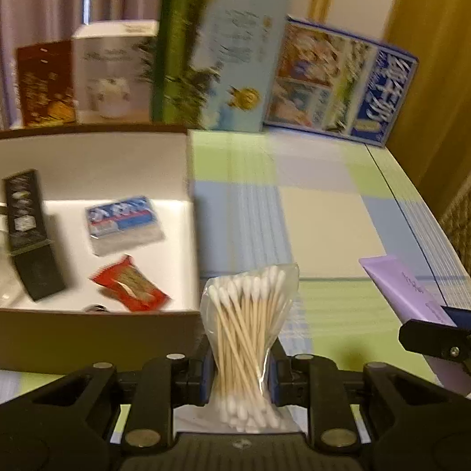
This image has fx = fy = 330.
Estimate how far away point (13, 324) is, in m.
0.188
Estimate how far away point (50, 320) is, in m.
0.190
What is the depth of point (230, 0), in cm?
39.0
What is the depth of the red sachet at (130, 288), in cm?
33.0
